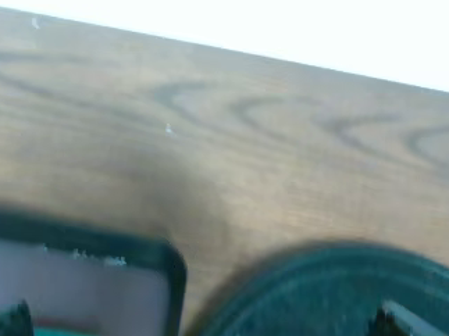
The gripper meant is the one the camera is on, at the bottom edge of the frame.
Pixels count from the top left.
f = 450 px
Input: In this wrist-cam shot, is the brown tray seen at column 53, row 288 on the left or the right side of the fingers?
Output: left
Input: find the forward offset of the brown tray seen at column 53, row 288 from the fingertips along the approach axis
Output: 0.201m
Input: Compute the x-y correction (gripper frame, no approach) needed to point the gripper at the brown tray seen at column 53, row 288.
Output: left by 0.115m and down by 0.167m
